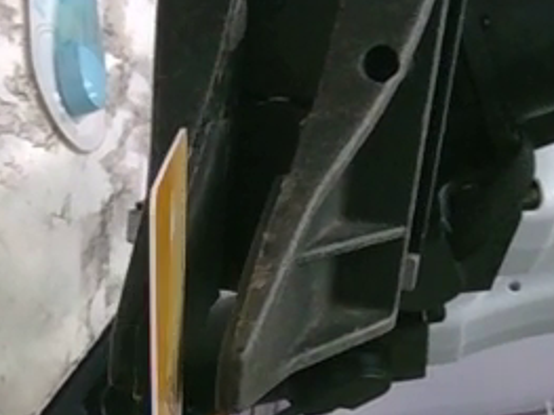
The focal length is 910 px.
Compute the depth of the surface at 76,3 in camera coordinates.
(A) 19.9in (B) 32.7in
A
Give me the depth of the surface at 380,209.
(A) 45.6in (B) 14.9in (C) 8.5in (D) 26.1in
C
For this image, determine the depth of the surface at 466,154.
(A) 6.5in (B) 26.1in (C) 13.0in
C
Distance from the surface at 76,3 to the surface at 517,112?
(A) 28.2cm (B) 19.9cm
A
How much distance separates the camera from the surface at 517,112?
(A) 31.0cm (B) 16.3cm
A
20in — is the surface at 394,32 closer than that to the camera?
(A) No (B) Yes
B
